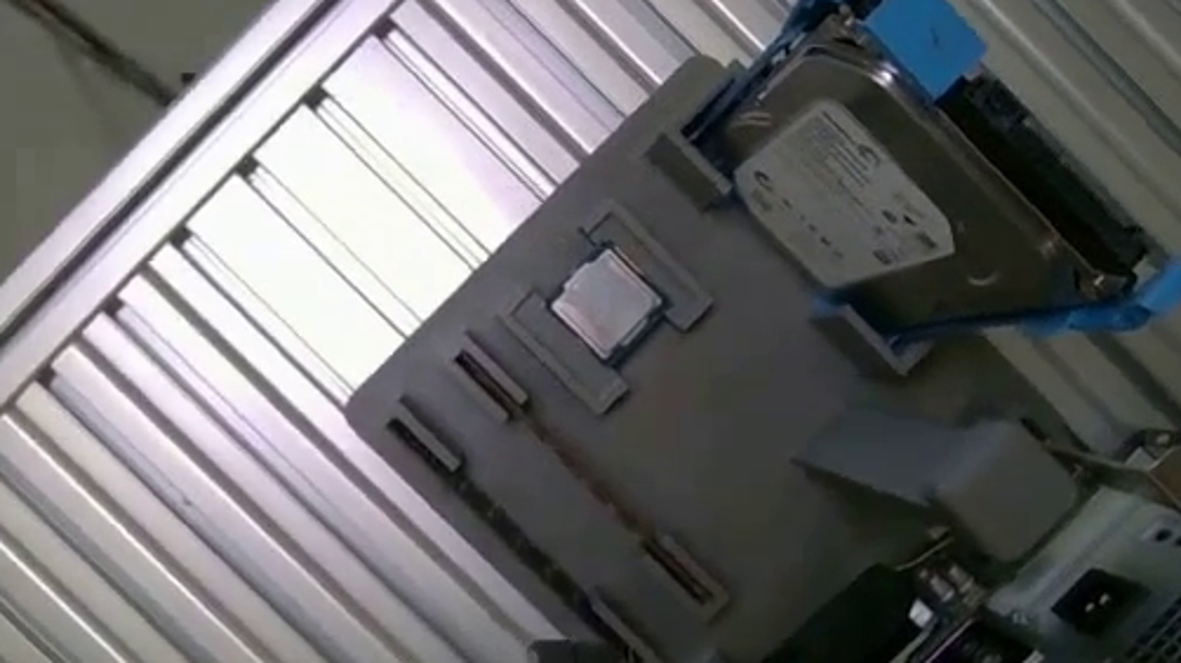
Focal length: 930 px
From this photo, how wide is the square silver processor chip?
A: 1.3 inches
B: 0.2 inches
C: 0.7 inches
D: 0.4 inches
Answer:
A
